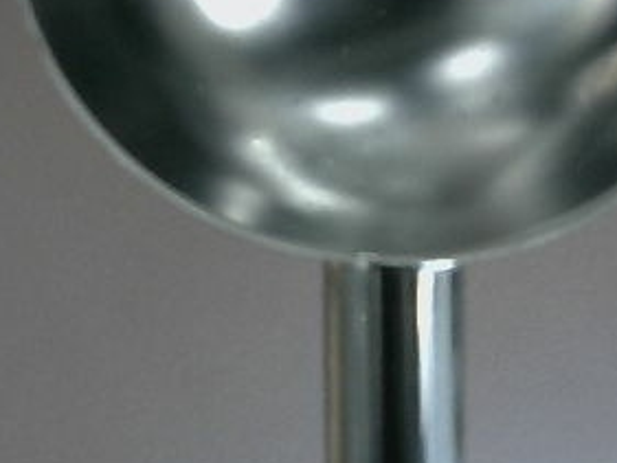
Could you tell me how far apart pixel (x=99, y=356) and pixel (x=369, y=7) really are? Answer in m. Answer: Looks like 0.259 meters.
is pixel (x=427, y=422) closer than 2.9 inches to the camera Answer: no
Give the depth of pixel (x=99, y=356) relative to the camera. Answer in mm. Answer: 365 millimeters from the camera.
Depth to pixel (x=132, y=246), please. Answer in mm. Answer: Estimated at 358 millimeters.
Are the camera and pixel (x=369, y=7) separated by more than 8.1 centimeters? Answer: yes
